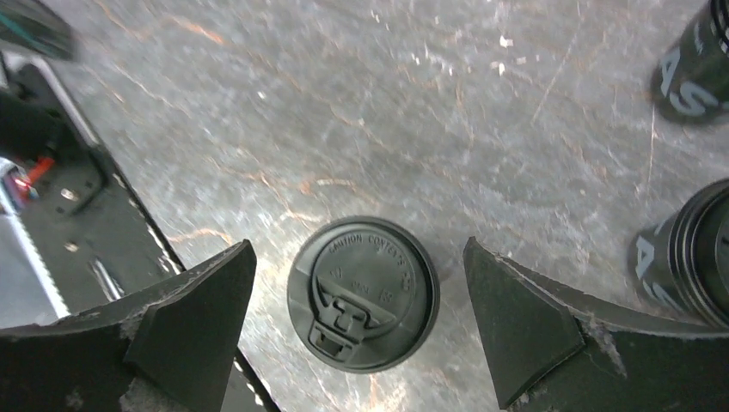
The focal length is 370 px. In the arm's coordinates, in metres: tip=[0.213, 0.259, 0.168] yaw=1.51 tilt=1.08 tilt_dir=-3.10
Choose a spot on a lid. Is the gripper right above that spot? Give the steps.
Lid: pixel (363, 279)
Spot straight below the gripper: (378, 256)
Error right in the picture ≈ -0.008 m
Error up in the picture ≈ -0.013 m
Picture right, in the arm's axes = (cos(yaw), sin(yaw)) = (cos(1.51), sin(1.51)) = (0.061, 0.998)
Picture up, in the arm's axes = (-sin(yaw), cos(yaw)) = (-0.998, 0.061)
Move = error right × picture right + error up × picture up = -0.008 × (0.061, 0.998) + (-0.013) × (-0.998, 0.061) = (0.012, -0.009) m
Goal = tip + move = (0.213, 0.259) + (0.012, -0.009) = (0.225, 0.250) m
Distance to move = √(0.012² + (-0.009)²) = 0.015 m
Lined up (within 0.02 m)? 0.015 < 0.02, so yes
